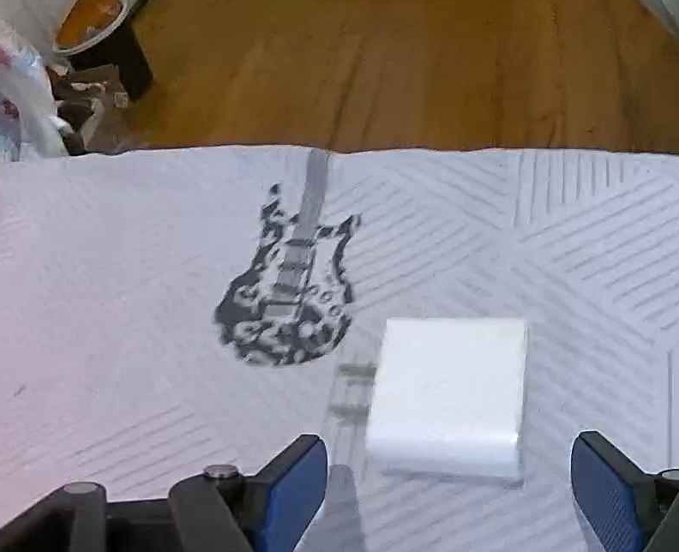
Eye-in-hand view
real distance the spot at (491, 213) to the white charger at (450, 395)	8 centimeters.
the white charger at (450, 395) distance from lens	16 centimeters.
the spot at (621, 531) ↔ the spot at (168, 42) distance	193 centimeters.
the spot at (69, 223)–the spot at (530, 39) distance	134 centimeters.
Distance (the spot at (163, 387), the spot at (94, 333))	4 centimeters.
